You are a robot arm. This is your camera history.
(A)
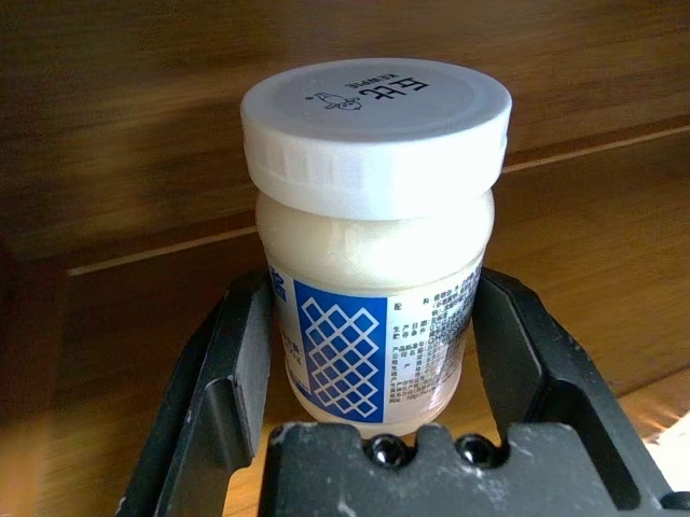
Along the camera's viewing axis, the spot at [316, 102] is 81 millimeters out.
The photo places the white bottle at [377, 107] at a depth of 78 millimeters.
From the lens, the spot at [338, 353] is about 93 millimeters away.
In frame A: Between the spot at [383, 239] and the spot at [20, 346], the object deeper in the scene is the spot at [20, 346].
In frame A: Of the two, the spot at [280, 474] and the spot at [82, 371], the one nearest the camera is the spot at [280, 474].
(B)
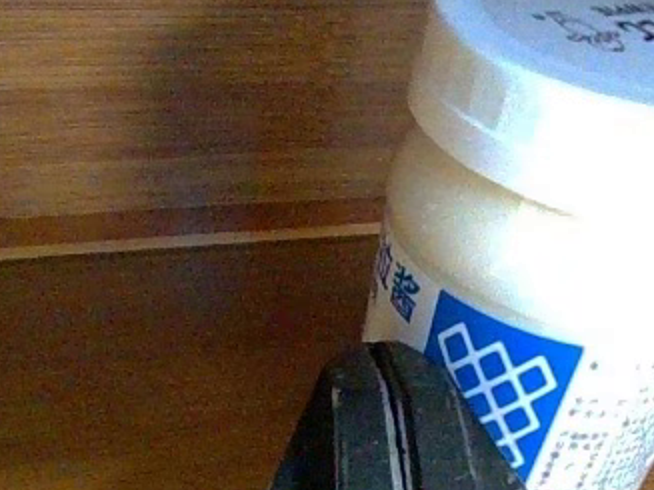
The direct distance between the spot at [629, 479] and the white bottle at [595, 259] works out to 50 millimeters.
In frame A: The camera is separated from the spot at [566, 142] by 248 millimeters.
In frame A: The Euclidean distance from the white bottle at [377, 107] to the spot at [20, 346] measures 150 millimeters.
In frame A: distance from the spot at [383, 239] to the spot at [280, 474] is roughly 40 millimeters
